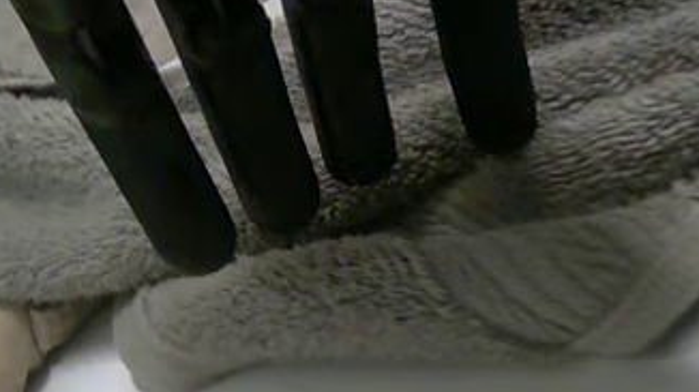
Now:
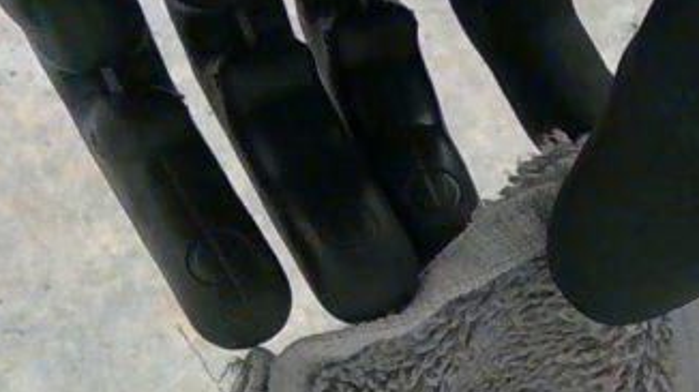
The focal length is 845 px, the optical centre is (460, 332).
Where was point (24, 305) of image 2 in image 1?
out of view
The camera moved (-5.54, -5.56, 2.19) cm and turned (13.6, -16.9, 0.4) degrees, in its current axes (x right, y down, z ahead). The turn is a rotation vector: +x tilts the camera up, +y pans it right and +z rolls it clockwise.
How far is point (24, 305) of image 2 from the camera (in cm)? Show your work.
In image 1: out of view, so can't triangulate
Depth by eye ≈ 57.0 cm
